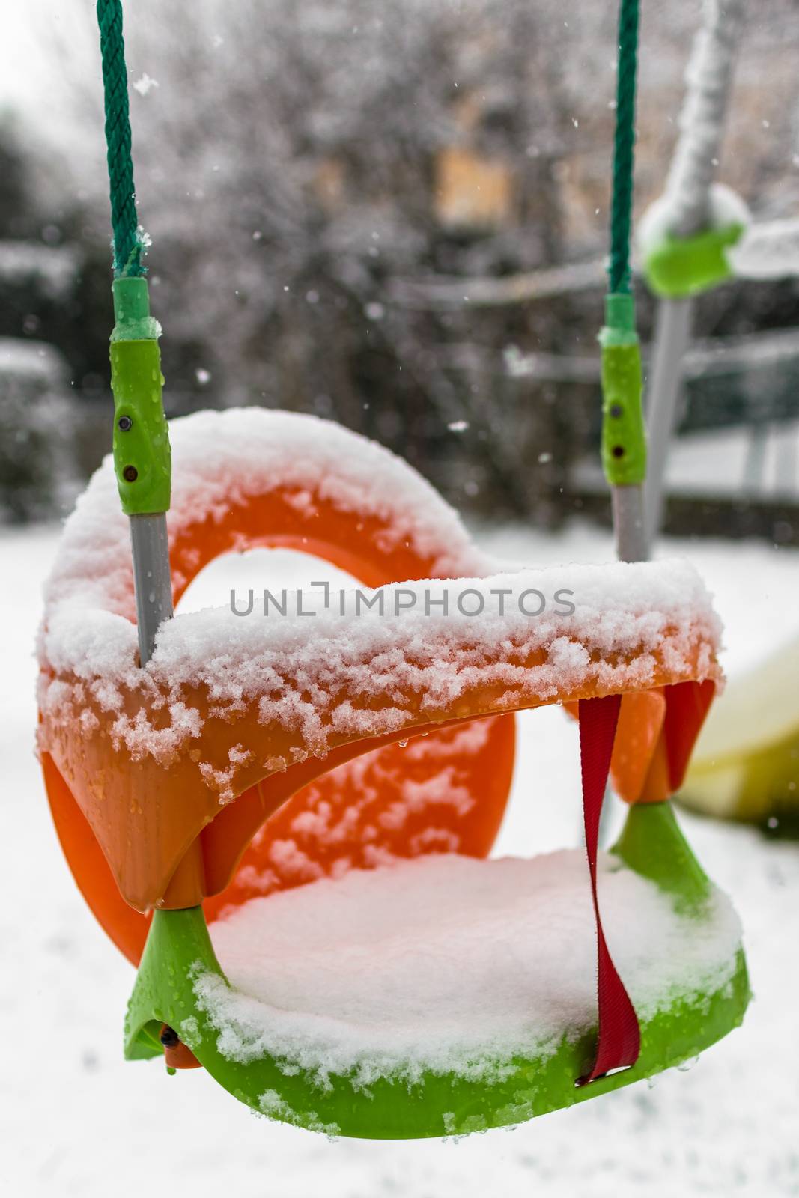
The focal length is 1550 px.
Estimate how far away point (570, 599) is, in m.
0.74
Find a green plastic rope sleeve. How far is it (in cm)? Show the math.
Position in the image: (139, 404)
Endpoints: (129, 279), (146, 514)
Size in pixels = √((146 − 129)² + (514 − 279)²) = 236 px
Physical size ≈ 11.1 cm
Distance from the camera = focal length × physical size ÷ size in pixels = 1550 × 11.1 ÷ 236 = 72.9 cm
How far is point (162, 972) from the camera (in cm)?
77.2
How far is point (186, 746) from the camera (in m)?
0.73
